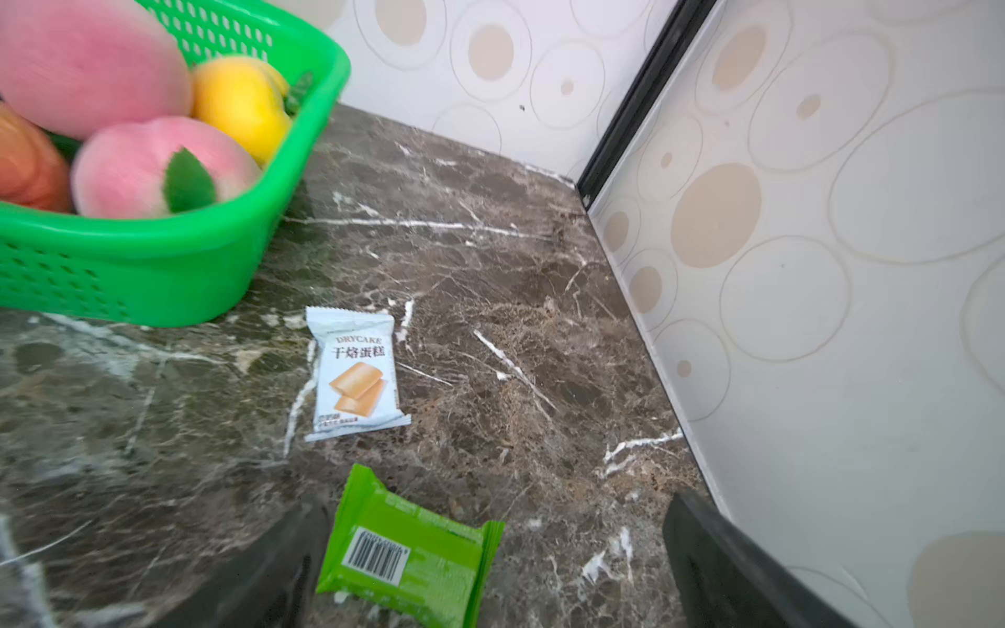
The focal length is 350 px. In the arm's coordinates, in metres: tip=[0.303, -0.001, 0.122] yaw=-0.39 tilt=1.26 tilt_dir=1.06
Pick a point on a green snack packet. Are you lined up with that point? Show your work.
Green snack packet: pixel (407, 560)
Going straight down, the gripper lands at: (426, 578)
Error right in the picture ~ -0.010 m
Error up in the picture ~ 0.006 m
Picture right, in the arm's axes = (cos(yaw), sin(yaw)) = (cos(-0.39), sin(-0.39)) = (0.925, -0.380)
Picture up, in the arm's axes = (-sin(yaw), cos(yaw)) = (0.380, 0.925)
Move = error right * picture right + error up * picture up = -0.010 * (0.925, -0.380) + 0.006 * (0.380, 0.925) = (-0.007, 0.009) m
Target = tip + move = (0.303, -0.001) + (-0.007, 0.009) = (0.296, 0.008) m
Distance to move = sqrt((-0.007)**2 + 0.009**2) = 0.011 m
Lined up (within 0.02 m)? 0.011 < 0.02, so yes
